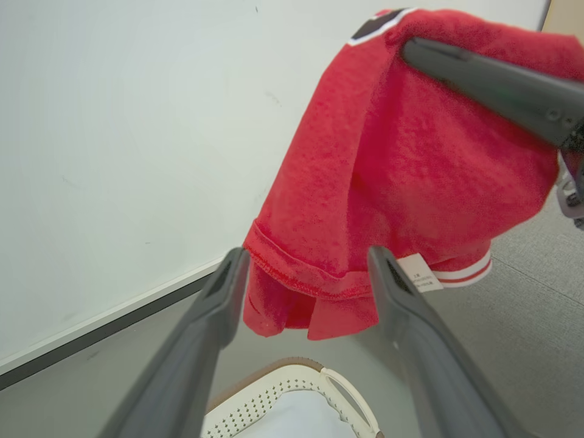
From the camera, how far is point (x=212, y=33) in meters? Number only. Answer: 0.558
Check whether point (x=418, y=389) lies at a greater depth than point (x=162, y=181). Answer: no
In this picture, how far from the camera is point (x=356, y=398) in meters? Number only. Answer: 0.397
